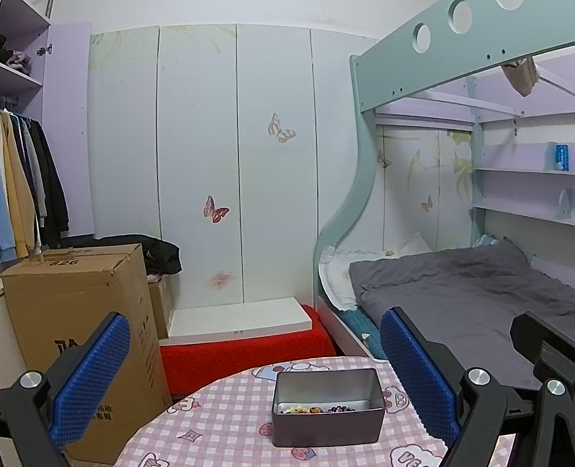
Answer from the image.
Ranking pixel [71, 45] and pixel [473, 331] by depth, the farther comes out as pixel [71, 45].
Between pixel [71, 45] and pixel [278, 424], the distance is 68.5 inches.
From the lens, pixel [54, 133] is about 45.5 inches away.
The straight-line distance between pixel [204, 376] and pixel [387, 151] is 57.2 inches.
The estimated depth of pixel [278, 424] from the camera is 13.6 inches.
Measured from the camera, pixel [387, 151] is 65.3 inches away.
